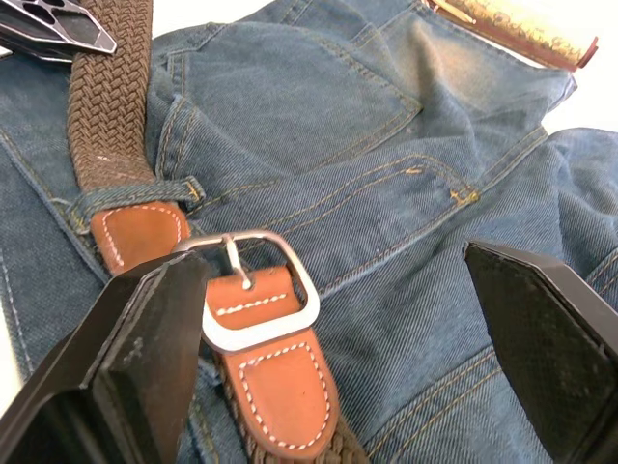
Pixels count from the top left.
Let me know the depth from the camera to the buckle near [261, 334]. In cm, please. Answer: around 11.8 cm
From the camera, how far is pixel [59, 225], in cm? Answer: around 14.1 cm
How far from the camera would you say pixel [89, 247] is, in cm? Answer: around 13.4 cm
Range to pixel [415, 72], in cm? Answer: around 31.3 cm
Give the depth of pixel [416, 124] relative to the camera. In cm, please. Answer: around 25.8 cm
